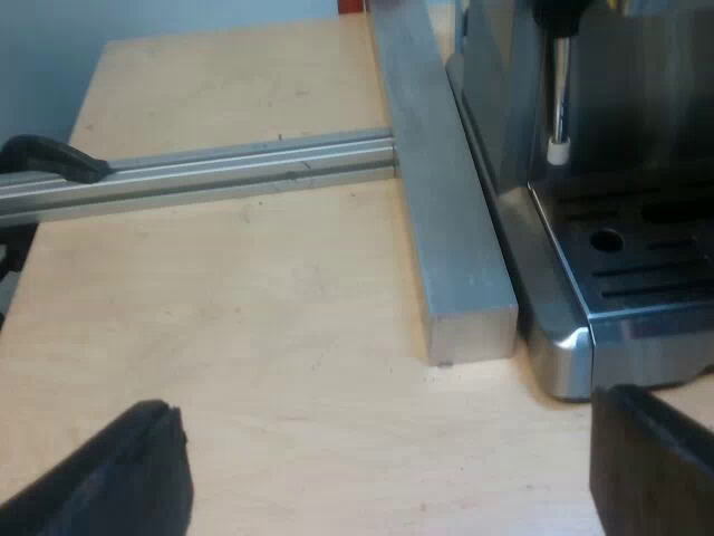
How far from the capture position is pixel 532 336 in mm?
385

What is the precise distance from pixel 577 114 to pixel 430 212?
4.19 inches

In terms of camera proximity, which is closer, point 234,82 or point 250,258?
point 250,258

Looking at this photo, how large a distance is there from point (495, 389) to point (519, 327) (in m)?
0.041

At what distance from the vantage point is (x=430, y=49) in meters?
0.581

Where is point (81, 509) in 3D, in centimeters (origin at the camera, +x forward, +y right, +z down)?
(8.3, -3.4, 2.7)

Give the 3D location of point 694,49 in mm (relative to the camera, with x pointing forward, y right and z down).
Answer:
(387, 186, -134)

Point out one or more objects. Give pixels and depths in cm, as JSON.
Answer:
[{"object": "thick aluminium bar", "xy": [446, 212], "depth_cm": 44.1}, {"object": "thinner rail", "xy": [212, 173], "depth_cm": 53.1}, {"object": "steam wand", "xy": [558, 101], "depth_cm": 39.4}]

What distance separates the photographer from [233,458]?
385mm

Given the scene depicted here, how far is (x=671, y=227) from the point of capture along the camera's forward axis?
1.331 ft

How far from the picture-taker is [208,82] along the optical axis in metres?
0.667

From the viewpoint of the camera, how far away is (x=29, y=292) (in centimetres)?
48.9

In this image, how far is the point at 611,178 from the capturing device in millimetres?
439

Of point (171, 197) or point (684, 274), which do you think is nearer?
point (684, 274)

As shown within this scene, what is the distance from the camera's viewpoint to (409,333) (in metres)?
0.437

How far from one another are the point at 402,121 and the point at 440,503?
285 millimetres

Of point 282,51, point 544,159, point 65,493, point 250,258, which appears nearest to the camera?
point 65,493

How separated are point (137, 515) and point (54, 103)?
797 mm
